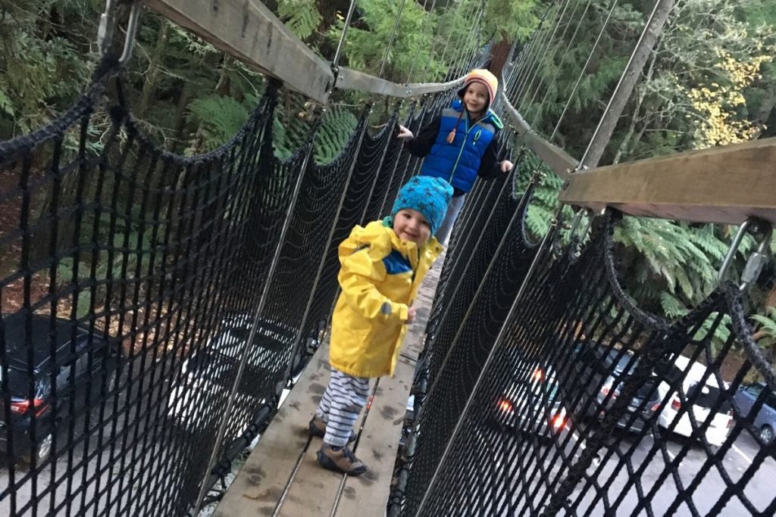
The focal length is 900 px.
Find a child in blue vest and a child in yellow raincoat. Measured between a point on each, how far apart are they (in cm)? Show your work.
Child in blue vest: pixel (461, 142), depth: about 414.6 cm
Child in yellow raincoat: pixel (377, 309), depth: about 277.5 cm
Difference across the image: about 77.9 cm
Depth difference = 414.6 - 277.5 = 137.1 cm
Distance = sqrt(difference across the image^2 + depth difference^2) = sqrt(77.9^2 + 137.1^2) = 157.7 cm
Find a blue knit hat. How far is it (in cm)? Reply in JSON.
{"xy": [425, 198], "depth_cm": 288.3}
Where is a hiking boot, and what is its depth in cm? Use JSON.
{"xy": [341, 460], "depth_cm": 299.0}
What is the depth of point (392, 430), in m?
3.365
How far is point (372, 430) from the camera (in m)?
3.323
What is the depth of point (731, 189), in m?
1.700
